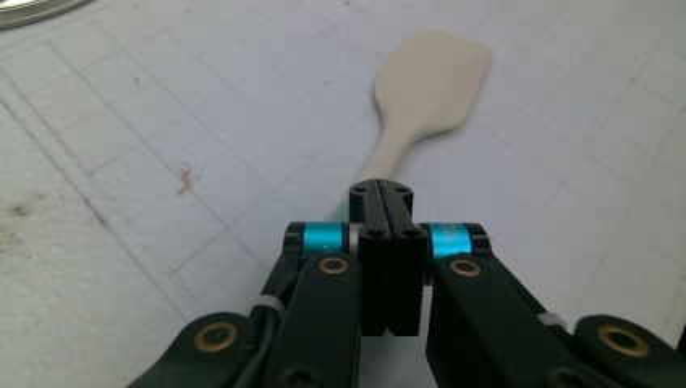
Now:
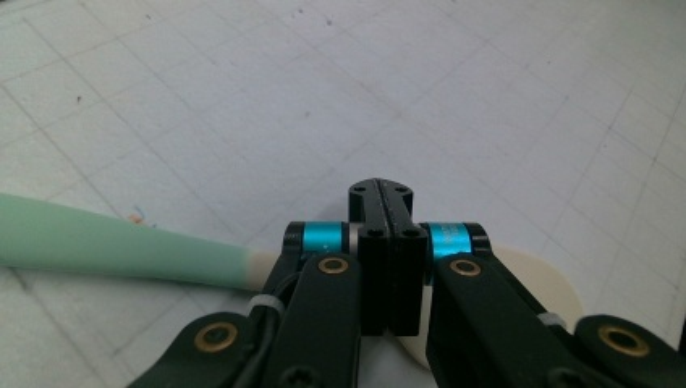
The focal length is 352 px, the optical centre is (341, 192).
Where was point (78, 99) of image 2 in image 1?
[136, 81]
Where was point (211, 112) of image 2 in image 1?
[243, 85]
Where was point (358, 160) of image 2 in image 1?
[374, 120]
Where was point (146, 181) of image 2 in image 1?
[192, 142]
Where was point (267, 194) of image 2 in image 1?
[293, 150]
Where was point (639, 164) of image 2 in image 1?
[666, 113]
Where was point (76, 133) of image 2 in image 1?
[136, 107]
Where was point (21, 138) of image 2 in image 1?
[95, 112]
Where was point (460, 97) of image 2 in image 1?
[473, 61]
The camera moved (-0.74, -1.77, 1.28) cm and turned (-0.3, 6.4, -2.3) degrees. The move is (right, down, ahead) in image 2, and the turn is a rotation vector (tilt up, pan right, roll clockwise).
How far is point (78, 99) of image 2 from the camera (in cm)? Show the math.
Match in image 1: (136, 81)
Lens distortion: small
Corrected for the turn = (136, 81) rotated by (0.3, -6.4, 2.3) degrees = (84, 61)
Disparity in y = 61 - 99 = -38 px
Pixels from centre = 61 - 192 = -131 px
Depth = (focal length · move down - pixels from centre · move ahead) / disparity = (352 · (-1.77) - (-131) · 1.28) / (-38) = (-623.04 - (-167.68)) / (-38) = -455.36 / (-38) = 12.0 cm
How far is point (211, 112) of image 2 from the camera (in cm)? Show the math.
Match in image 1: (243, 85)
Lens distortion: small
Corrected for the turn = (243, 85) rotated by (0.3, -6.4, 2.3) degrees = (204, 74)
Disparity in y = 74 - 112 = -38 px
Pixels from centre = 74 - 192 = -118 px
Depth = (focal length · move down - pixels from centre · move ahead) / disparity = (352 · (-1.77) - (-118) · 1.28) / (-38) = (-623.04 - (-151.04)) / (-38) = -472 / (-38) = 12.4 cm
